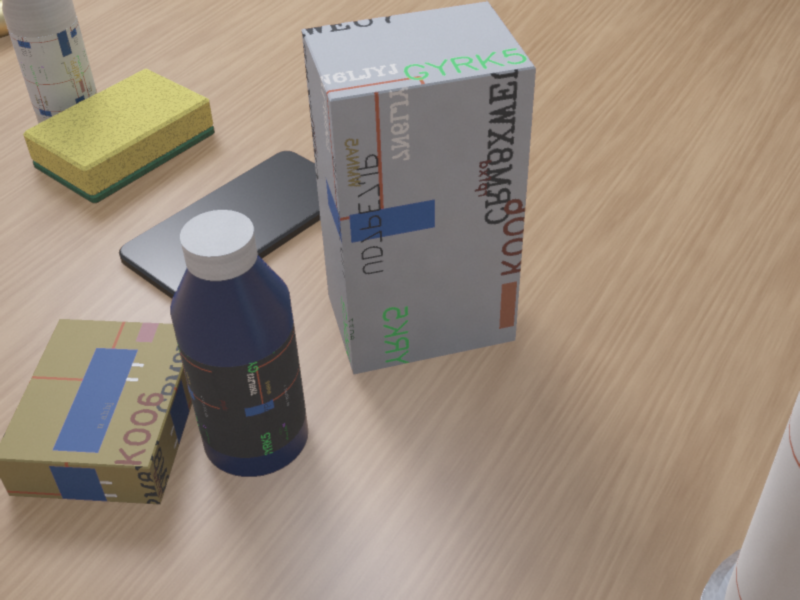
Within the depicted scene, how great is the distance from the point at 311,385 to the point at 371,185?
12.6 cm

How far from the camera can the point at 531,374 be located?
52.2 cm

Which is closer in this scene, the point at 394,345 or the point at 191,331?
the point at 191,331

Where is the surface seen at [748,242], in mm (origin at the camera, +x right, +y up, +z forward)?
(208, 34, 595)

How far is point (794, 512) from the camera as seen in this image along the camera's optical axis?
24.0 cm

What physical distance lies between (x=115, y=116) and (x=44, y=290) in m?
0.14

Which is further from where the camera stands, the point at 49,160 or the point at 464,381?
the point at 49,160

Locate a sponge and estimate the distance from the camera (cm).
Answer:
(119, 134), 64.6 cm

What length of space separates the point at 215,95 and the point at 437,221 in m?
0.33

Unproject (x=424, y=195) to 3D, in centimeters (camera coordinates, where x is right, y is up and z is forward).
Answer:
(1.1, 4.8, 45.7)

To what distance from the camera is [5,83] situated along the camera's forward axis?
752 mm

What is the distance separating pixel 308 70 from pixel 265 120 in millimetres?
252

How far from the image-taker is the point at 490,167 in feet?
1.50

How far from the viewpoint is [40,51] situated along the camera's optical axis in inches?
25.60

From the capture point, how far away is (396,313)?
50.2 cm

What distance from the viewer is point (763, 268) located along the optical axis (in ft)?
1.90

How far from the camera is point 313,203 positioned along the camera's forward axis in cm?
62.1

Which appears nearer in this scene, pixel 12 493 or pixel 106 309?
pixel 12 493
